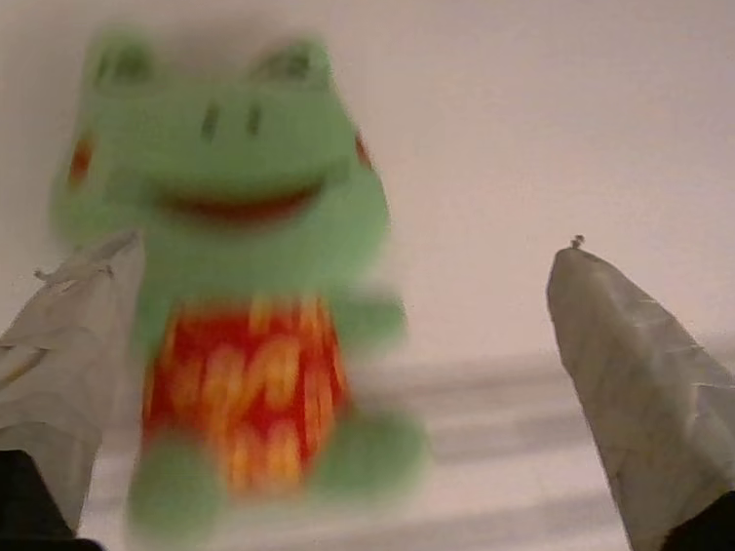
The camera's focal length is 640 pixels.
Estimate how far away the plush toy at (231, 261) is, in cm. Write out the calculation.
Real span ~ 15.0 cm
Edge pixels: (189, 77), (286, 496)
Span in pixels = sqrt((286 - 189)**2 + (496 - 77)**2) = 430 px
Depth = focal length * real span / span in pixels = 640 * 15.0 / 430 = 22.3 cm
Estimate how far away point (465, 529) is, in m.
0.292
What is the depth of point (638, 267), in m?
0.331
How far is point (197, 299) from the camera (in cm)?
21.7
